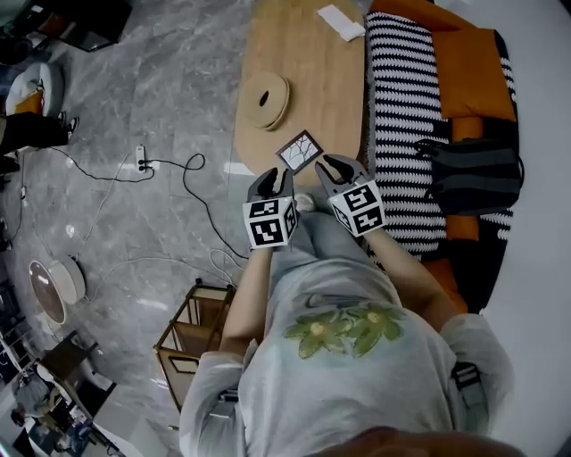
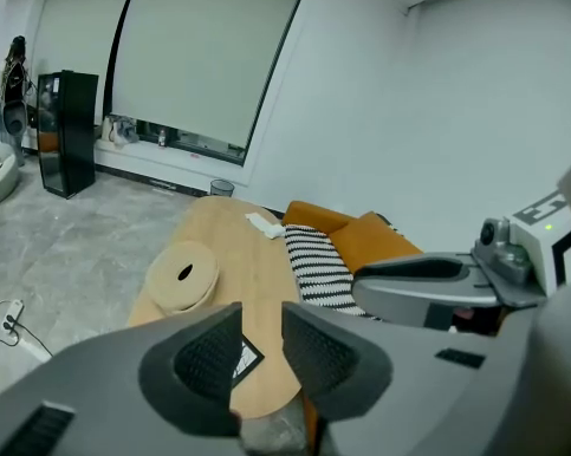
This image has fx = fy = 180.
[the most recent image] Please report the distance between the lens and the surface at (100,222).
around 0.90 m

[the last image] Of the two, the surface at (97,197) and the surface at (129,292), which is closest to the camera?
the surface at (129,292)

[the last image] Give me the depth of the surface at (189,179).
around 1.56 m

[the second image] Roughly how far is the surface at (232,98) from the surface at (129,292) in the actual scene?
around 1.71 m

